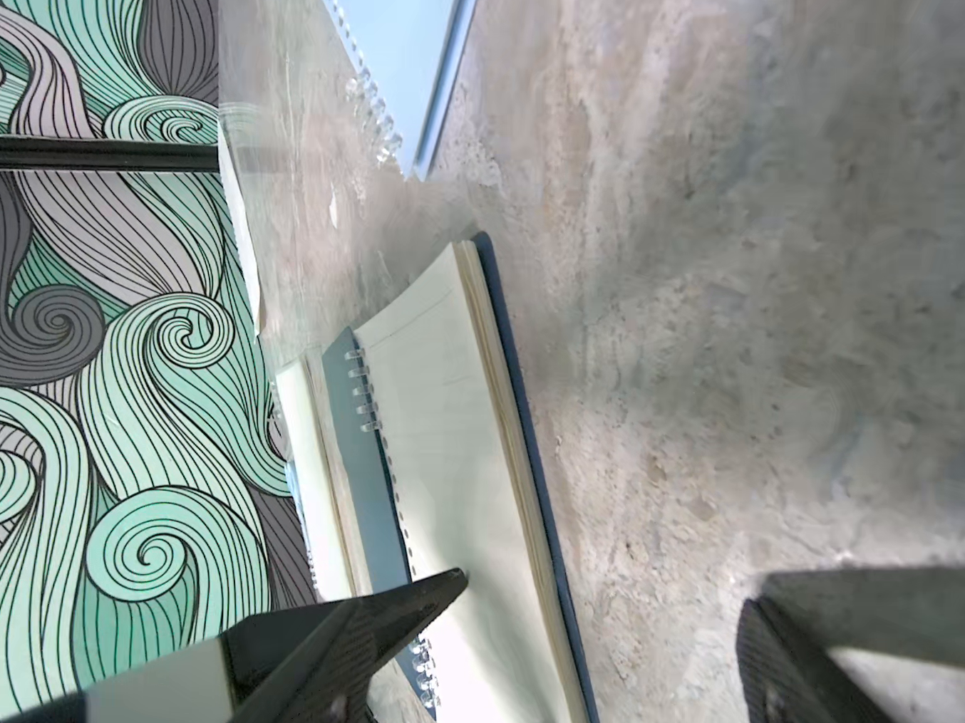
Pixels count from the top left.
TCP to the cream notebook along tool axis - 0.05 metres
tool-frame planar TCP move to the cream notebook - Left 0.01 metres, down 0.11 metres
